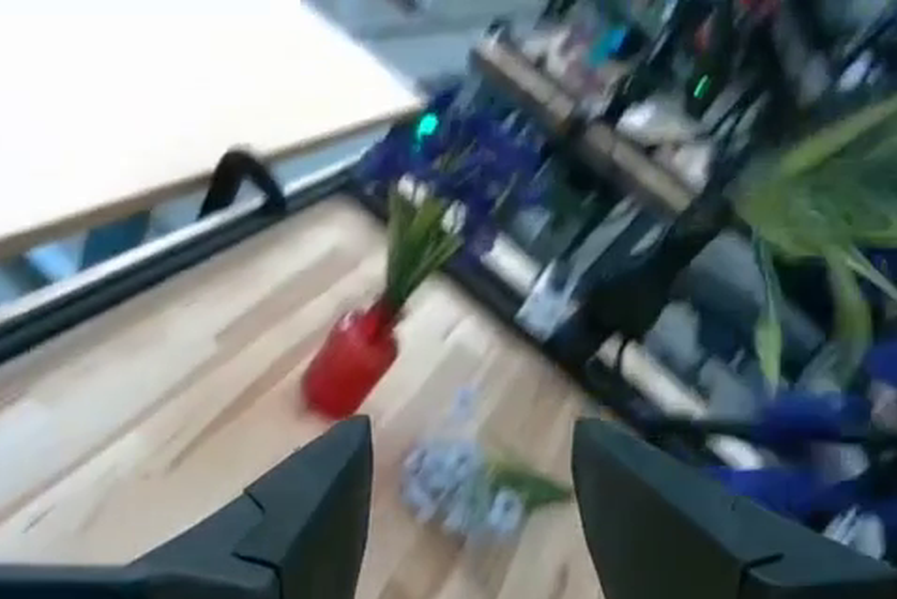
What is the forward (approach-axis) distance from the jaw tips to the red vase at (351, 361)?
0.380 metres
lateral offset of the red vase at (351, 361) from the gripper fingers?
Left 0.073 metres
